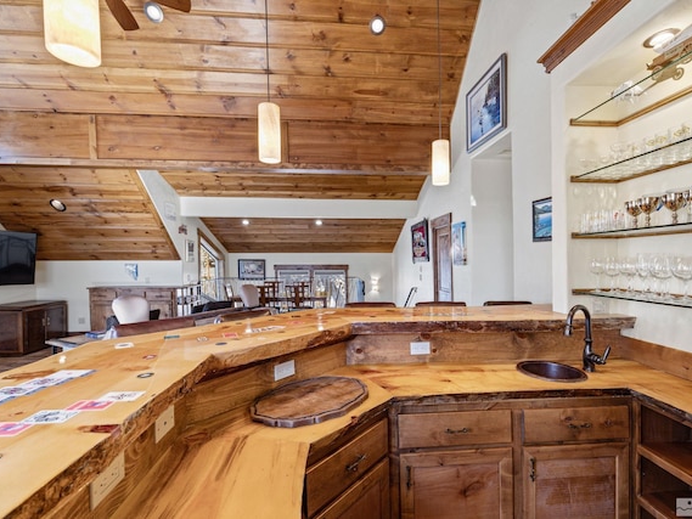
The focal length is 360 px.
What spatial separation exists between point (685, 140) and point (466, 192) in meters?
2.87

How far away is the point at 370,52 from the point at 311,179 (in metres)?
2.75

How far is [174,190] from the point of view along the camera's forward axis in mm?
6723

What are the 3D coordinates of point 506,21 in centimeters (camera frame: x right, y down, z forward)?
(152, -226, 336)

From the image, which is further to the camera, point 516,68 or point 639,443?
point 516,68

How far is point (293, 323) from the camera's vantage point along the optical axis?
2020 millimetres

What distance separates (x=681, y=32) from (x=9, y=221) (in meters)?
8.10

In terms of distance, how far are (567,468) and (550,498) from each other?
156 millimetres

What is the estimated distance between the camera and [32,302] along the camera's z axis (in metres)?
6.29

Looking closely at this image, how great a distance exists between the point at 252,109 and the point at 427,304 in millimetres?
3011

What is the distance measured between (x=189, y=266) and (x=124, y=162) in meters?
3.35

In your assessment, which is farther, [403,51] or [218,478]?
[403,51]

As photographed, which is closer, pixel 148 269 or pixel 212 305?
pixel 212 305

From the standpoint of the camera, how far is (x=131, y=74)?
4.02 metres

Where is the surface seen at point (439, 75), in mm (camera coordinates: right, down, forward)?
(1107, -2164, 4210)

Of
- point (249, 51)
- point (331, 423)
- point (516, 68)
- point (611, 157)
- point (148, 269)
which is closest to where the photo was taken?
point (331, 423)

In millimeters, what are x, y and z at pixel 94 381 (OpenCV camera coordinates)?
(-757, 366, 1122)

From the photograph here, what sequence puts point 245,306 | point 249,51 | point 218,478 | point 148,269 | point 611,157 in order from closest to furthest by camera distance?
point 218,478, point 611,157, point 249,51, point 245,306, point 148,269

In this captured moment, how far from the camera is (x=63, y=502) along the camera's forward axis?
70 cm

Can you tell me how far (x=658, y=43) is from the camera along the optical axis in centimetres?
162

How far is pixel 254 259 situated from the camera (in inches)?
375

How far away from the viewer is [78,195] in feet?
18.2

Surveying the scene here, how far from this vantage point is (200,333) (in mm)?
1796
